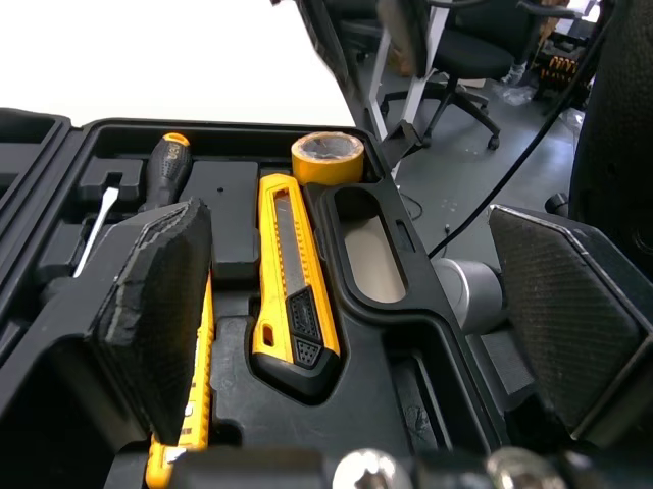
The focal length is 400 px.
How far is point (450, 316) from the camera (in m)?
0.182
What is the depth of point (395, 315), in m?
0.184
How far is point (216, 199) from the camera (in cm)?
23.2
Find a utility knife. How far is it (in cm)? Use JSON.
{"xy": [290, 275], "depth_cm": 20.0}
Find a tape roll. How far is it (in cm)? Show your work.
Pixel: (323, 159)
Edges: (292, 158), (363, 158)
Apparent span = 363 - 292 = 71 px
Actual span ≈ 4.5 cm
Depth = focal length * actual span / apparent span = 400 * 4.5 / 71 = 25.4 cm
